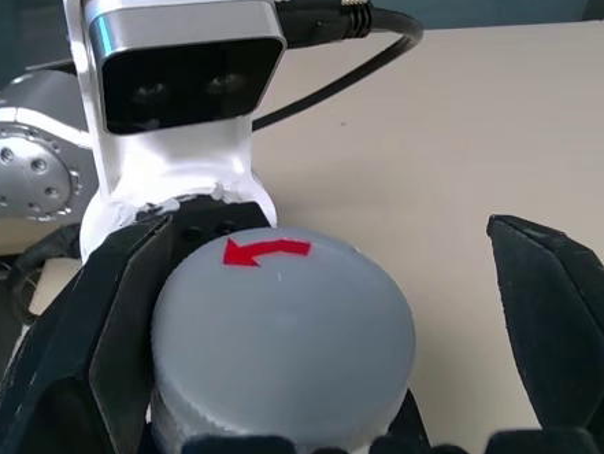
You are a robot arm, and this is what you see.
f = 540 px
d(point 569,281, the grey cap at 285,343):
51mm
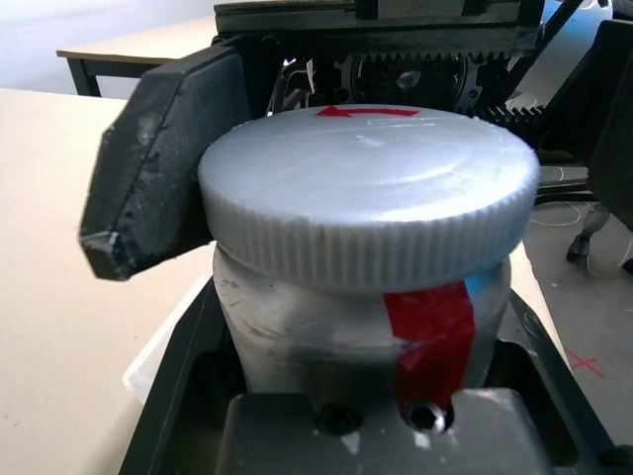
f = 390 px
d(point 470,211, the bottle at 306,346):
36mm
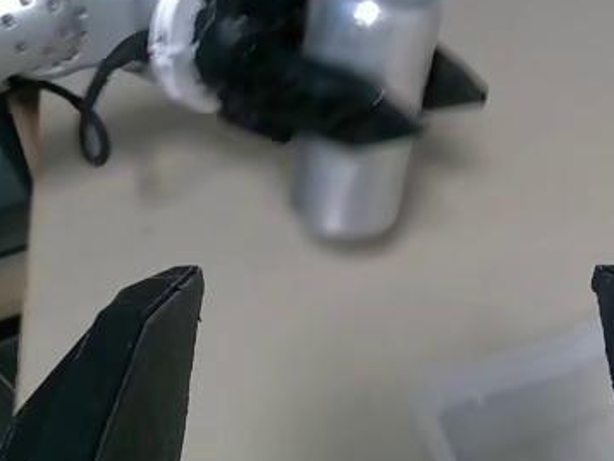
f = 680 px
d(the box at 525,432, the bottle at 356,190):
126mm
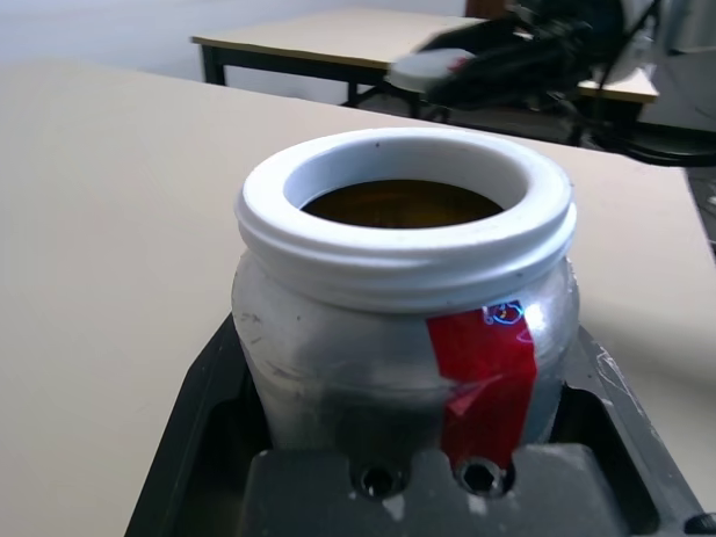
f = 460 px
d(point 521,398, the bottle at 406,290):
25mm
